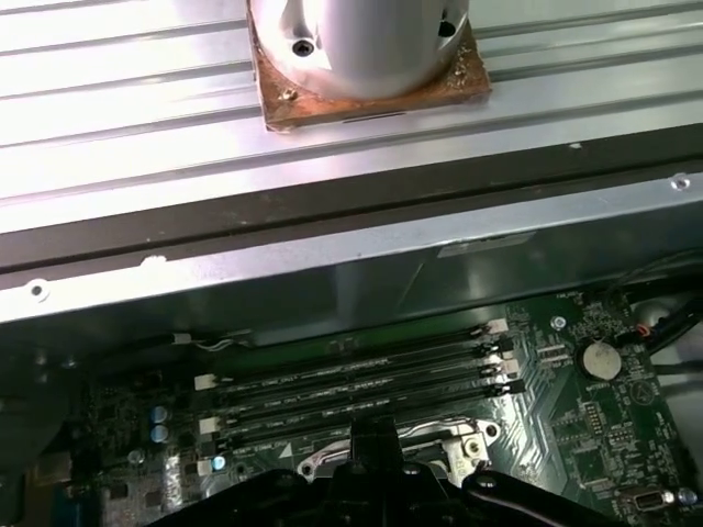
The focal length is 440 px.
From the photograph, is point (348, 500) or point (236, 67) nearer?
point (348, 500)

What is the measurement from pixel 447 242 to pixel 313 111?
0.742 ft

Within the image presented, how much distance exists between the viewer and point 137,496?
208mm

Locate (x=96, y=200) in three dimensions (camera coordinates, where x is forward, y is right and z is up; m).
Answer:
(0.270, -0.158, 0.042)

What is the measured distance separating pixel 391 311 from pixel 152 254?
13.8 centimetres

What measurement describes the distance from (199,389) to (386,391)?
0.302 feet

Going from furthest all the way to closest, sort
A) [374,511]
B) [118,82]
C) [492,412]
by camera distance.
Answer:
[118,82] → [492,412] → [374,511]

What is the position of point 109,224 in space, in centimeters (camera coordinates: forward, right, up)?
(8.9, -4.9, 0.9)

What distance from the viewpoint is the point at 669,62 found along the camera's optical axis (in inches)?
12.40

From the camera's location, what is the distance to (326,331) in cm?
22.5

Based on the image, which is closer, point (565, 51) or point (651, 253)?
point (651, 253)

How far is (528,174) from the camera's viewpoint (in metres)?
0.094

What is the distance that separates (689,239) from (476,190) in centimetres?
15.2

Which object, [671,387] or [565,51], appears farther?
[565,51]

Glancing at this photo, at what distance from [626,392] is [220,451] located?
0.210 meters

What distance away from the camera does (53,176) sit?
0.275 meters

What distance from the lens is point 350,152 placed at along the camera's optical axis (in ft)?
0.942

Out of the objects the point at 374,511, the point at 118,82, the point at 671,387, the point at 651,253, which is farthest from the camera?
the point at 118,82

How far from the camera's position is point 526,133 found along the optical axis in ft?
0.967

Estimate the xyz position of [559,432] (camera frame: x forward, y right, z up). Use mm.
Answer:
(221, 108, -84)

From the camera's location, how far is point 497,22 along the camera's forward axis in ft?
1.064

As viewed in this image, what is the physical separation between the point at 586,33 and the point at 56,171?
0.385 metres

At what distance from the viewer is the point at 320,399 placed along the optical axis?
222mm
